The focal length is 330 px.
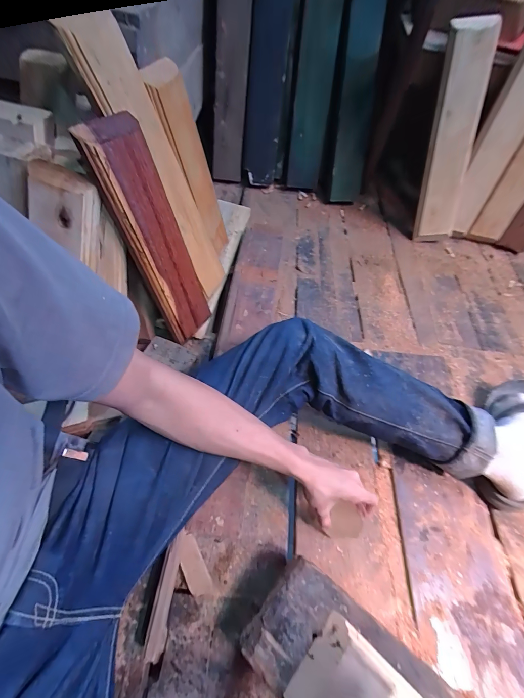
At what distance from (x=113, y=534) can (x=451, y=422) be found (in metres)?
0.525

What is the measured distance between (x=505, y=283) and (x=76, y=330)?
3.537 feet

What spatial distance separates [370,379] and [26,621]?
0.500m

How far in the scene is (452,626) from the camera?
0.488m

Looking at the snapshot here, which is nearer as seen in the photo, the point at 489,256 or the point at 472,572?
the point at 472,572

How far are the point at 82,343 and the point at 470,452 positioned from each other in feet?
1.916

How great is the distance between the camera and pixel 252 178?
104.8 cm

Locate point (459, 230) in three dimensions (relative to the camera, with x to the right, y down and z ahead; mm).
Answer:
(577, -346, 960)

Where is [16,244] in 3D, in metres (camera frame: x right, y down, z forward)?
(-0.158, -0.067, 0.209)

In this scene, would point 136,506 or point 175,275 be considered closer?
point 136,506

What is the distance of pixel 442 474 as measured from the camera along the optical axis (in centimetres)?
61.1

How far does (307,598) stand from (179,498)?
215 millimetres

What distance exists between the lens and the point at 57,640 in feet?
1.027

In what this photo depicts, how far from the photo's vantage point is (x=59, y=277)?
0.243 metres

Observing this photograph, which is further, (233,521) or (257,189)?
(257,189)

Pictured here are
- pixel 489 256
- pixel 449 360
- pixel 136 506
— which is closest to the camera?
pixel 136 506

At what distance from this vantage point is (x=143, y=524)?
39.3 cm

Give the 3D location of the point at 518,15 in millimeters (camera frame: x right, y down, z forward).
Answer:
(611, -793, 784)

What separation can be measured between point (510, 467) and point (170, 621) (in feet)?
1.922

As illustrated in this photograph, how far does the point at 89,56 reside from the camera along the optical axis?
44.7 centimetres

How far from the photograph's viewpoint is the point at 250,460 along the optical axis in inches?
16.89

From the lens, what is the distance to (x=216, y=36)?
2.966 feet

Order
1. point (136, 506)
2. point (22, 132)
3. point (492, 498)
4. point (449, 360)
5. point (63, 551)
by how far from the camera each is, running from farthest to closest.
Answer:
point (449, 360) → point (492, 498) → point (22, 132) → point (136, 506) → point (63, 551)
